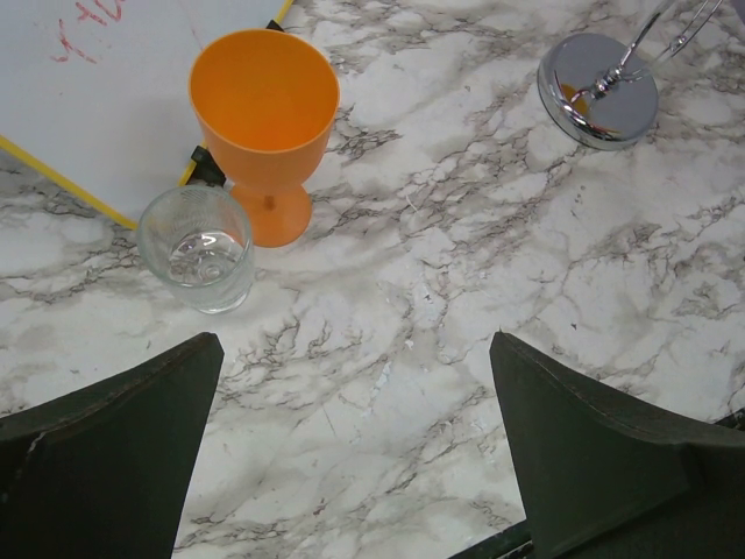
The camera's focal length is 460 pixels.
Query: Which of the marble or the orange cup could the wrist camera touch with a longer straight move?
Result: The marble
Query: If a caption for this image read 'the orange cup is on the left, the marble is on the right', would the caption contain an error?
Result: No
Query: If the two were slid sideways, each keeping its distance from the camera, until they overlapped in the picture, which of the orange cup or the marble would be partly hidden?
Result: The marble
